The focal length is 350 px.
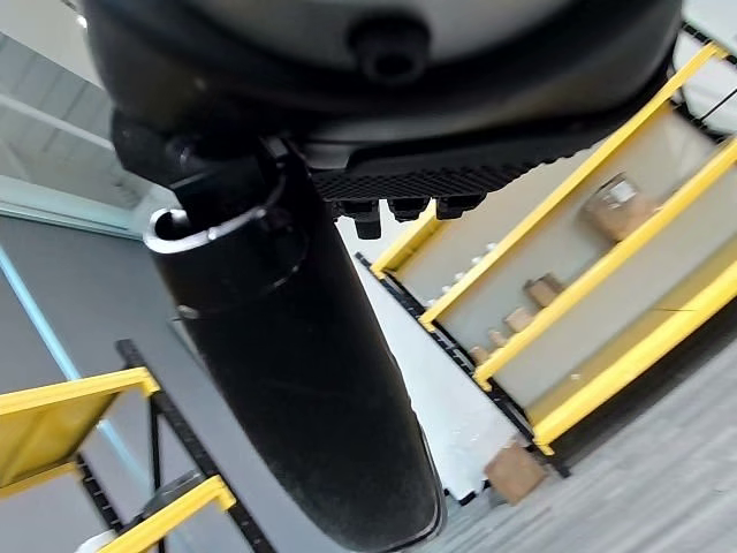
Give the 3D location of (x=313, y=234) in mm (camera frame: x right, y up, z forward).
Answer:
(-10, 9, 62)

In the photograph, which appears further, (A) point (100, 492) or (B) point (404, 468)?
(A) point (100, 492)

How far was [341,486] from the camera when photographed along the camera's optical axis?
8.2 cm

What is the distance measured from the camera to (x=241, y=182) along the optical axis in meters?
0.057

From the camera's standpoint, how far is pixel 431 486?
0.098 metres

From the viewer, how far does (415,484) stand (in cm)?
9.0

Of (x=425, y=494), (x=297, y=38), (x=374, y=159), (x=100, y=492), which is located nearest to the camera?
(x=297, y=38)

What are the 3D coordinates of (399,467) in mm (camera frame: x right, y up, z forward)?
(7, -44, 85)

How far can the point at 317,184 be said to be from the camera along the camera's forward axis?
74mm

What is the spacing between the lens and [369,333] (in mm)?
72

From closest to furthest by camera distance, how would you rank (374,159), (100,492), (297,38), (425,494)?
1. (297,38)
2. (374,159)
3. (425,494)
4. (100,492)

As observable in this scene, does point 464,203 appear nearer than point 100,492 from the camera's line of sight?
Yes

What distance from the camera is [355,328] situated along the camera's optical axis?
69mm

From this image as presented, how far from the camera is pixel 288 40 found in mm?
44

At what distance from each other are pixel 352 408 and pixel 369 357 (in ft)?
0.036

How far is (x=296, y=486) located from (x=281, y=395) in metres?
0.029

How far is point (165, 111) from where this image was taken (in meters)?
0.052

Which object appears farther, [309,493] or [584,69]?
[309,493]

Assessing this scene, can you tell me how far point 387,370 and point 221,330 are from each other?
3.5 centimetres

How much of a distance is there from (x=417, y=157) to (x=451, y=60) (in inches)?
0.75

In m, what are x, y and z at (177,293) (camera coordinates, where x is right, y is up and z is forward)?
(-0.035, -0.001, 0.065)

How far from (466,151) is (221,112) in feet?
0.133
